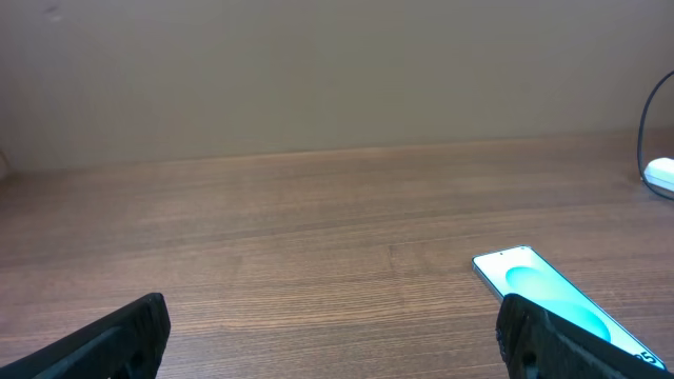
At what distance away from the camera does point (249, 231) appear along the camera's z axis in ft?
1.380

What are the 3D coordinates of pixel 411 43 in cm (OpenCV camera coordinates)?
(11.8, -23.6, 54.6)

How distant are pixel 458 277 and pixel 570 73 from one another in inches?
18.79

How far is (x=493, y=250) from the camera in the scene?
370mm

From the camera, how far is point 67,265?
0.379 metres

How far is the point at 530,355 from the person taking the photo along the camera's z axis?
8.1 cm

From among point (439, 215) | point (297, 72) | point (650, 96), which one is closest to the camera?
point (439, 215)

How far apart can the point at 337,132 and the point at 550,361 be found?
55.8 centimetres

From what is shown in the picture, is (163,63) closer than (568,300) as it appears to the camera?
No

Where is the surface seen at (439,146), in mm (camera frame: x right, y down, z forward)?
(184, -79, 614)

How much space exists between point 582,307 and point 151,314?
33.3cm

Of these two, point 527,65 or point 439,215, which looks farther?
point 527,65

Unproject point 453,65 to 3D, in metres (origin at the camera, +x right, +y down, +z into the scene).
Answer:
(0.194, -0.209, 0.568)

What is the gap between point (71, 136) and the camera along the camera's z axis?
1.901ft

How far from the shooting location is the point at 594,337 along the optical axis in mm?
68

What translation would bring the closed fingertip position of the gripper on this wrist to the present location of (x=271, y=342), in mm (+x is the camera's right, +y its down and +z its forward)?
(-54, 93, 188)

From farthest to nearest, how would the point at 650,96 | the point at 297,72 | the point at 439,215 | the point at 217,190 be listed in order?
the point at 650,96, the point at 297,72, the point at 217,190, the point at 439,215

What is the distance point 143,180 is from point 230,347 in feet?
1.265

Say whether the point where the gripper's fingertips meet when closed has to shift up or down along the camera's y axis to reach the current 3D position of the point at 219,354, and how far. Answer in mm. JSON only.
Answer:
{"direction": "down", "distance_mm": 99}

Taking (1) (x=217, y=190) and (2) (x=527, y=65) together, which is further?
(2) (x=527, y=65)

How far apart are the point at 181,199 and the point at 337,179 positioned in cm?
23.1

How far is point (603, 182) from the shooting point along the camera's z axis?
1.585 feet

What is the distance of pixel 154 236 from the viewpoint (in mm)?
421

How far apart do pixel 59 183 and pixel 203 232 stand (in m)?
0.328

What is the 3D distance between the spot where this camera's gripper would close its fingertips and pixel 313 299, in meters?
0.238

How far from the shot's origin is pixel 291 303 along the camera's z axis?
0.318 meters

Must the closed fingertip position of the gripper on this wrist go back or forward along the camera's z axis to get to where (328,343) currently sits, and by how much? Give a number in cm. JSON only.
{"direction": "forward", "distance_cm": 18.5}
